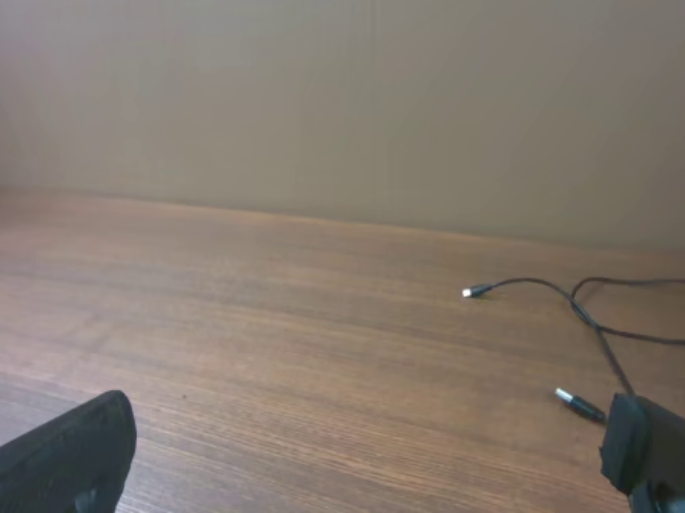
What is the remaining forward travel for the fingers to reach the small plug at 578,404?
7.9 inches.

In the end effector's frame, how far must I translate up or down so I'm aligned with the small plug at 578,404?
Down: 7.3 inches.

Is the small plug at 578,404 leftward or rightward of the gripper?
Right.

